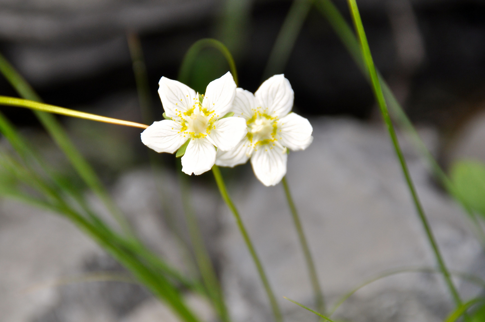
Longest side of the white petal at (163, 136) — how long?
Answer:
0.4 inches.
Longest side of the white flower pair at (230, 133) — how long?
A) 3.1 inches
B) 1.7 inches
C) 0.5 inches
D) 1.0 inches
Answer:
B
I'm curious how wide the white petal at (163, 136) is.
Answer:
0.3 inches.
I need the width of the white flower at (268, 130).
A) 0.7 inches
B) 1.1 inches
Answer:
B
